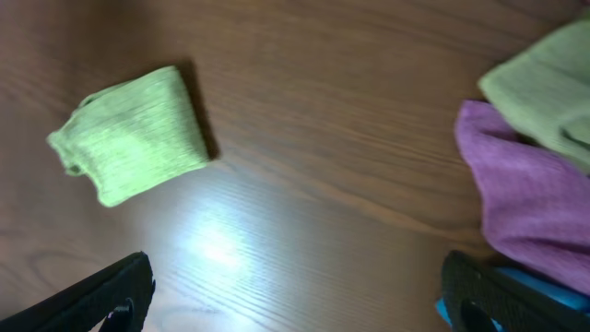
Query: side-to-side offset of the light green cloth at [127, 142] from fingertips
A) left by 18.4 cm
B) right by 18.4 cm
Result: A
Query: Right or left: which way to slide the gripper toward the purple cloth at [533, 187]?
A) left
B) right
Result: B
Query: Along the gripper's pointing direction, how far is the fingertip plane from the purple cloth at [533, 187]?
A) 3.4 cm
B) 1.6 cm
C) 7.5 cm
D) 16.3 cm
Result: D
Query: camera to the light green cloth at [127, 142] distance pls
A) 19.4 cm
B) 6.7 cm
C) 11.4 cm
D) 33.0 cm
Result: D
